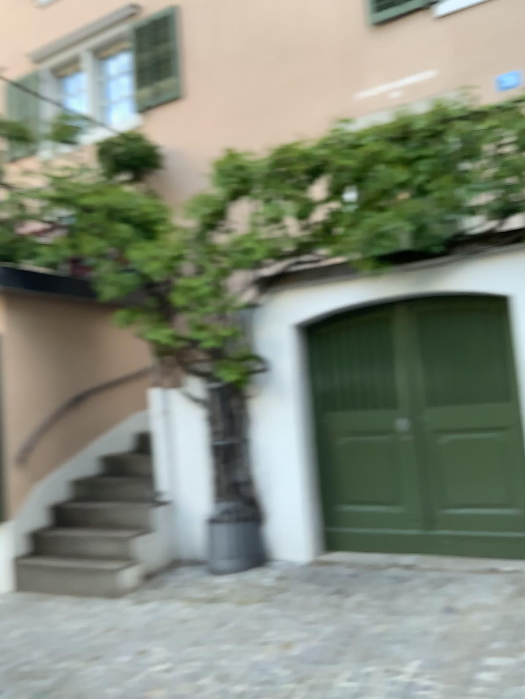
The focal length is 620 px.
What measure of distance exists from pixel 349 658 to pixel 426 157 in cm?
323

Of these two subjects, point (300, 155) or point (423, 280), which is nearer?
point (423, 280)

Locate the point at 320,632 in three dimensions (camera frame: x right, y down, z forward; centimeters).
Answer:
(33, 159, 345)

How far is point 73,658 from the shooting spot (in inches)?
142

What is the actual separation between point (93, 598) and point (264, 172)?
351 cm

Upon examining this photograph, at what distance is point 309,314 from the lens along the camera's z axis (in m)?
4.79

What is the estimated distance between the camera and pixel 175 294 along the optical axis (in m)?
4.97

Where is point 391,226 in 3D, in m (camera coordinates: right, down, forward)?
(0.90, -0.86, 4.28)

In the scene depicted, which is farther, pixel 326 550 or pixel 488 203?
pixel 326 550

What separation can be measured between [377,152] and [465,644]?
322 cm

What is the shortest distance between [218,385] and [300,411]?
2.28 feet

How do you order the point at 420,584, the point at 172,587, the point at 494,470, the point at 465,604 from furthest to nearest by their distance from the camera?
the point at 172,587
the point at 494,470
the point at 420,584
the point at 465,604

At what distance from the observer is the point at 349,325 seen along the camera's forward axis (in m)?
4.83

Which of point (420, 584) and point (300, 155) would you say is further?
point (300, 155)

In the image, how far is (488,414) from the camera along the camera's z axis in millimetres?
4311

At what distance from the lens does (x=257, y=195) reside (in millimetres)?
4799

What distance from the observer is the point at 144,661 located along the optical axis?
342cm

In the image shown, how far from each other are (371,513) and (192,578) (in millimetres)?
1448

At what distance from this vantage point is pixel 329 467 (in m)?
4.86

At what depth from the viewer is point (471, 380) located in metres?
4.38

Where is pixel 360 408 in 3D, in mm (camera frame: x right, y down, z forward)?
(760, 456, 4779)

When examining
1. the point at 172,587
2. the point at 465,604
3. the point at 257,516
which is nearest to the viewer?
the point at 465,604

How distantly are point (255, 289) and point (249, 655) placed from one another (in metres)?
2.70
